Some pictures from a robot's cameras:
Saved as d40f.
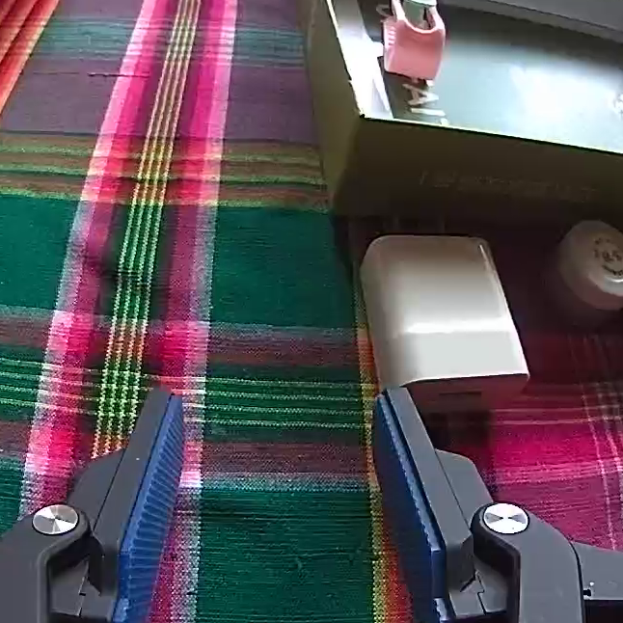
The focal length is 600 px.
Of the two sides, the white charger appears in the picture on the right.
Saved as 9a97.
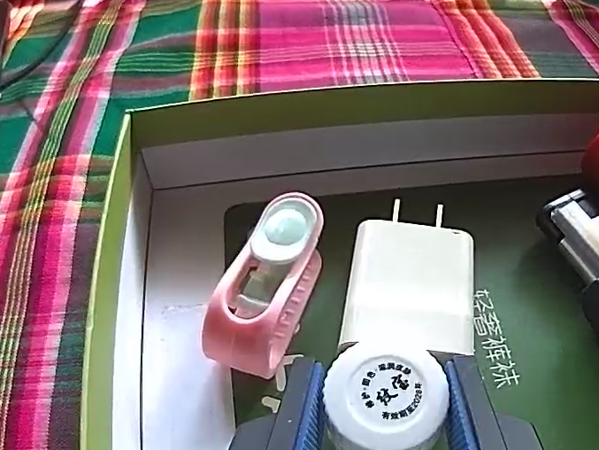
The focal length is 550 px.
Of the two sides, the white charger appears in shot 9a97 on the right.
